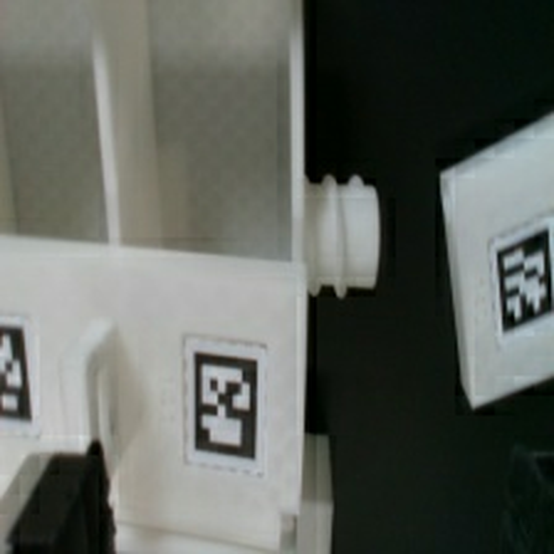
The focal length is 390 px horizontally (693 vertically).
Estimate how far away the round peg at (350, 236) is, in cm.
13.2
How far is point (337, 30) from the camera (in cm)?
15.5
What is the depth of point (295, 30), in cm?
11.1
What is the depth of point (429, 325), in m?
0.174
